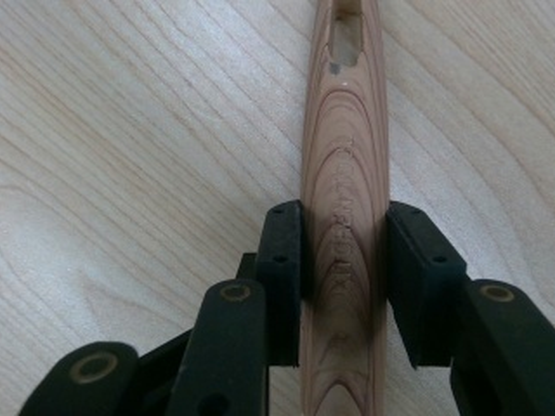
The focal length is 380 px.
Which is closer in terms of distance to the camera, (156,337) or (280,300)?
(280,300)

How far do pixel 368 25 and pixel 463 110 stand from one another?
0.141 feet

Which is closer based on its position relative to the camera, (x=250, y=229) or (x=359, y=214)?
(x=359, y=214)

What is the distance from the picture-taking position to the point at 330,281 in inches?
3.42

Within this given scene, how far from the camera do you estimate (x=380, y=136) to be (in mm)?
89

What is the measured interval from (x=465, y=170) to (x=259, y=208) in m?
0.064

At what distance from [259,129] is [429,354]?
0.253 ft

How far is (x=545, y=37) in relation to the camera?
10.9 cm

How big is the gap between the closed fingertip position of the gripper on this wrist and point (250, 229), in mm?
27

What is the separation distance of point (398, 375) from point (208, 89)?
0.335 feet

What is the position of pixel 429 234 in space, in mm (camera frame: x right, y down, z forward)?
(32, 6, 78)

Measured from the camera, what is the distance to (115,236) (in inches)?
4.64

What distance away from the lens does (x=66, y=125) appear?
0.121 meters

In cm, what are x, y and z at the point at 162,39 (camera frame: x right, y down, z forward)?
(-3.5, -5.2, 12.0)

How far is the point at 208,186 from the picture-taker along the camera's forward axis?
116 mm

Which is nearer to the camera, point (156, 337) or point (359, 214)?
point (359, 214)

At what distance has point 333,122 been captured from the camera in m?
0.088

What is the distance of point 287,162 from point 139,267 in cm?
5.5

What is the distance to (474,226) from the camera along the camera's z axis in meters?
0.109

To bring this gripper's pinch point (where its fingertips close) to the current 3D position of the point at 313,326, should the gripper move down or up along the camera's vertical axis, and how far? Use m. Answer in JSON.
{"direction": "down", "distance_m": 0.022}

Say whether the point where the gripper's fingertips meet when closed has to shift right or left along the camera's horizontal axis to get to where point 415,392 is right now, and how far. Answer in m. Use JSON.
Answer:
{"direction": "right", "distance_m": 0.022}

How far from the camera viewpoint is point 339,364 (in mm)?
87

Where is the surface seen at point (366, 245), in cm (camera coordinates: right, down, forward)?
(2.1, 0.9, 8.7)

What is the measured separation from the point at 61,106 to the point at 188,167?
44 millimetres

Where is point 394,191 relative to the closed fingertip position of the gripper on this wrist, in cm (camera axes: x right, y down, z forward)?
(1.7, -1.1, 0.0)
